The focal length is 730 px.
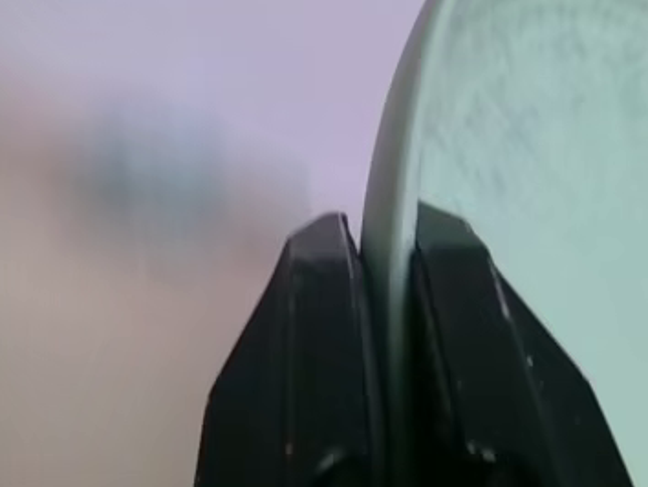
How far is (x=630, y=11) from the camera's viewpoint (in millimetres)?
160

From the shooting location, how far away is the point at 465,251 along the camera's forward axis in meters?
0.08

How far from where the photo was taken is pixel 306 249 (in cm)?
7.6

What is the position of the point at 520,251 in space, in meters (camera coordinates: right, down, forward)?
(0.036, 0.001, 0.135)

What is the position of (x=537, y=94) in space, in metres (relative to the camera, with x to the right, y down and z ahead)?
(0.042, -0.029, 0.141)

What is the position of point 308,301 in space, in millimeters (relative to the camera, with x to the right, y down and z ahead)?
(-2, 6, 72)

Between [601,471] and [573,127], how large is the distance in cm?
9.9

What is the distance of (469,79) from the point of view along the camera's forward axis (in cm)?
12.7

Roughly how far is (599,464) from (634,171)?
4.41 inches

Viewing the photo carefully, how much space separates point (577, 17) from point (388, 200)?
92mm

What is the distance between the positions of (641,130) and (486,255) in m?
0.11

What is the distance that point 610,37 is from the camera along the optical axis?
0.511 ft

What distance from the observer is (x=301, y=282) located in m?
0.07

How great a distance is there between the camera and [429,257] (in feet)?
0.25

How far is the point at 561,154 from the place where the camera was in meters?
0.14

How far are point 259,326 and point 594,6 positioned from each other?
11.8 centimetres

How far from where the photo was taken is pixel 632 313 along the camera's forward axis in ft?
0.50

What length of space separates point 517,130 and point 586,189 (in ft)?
0.08
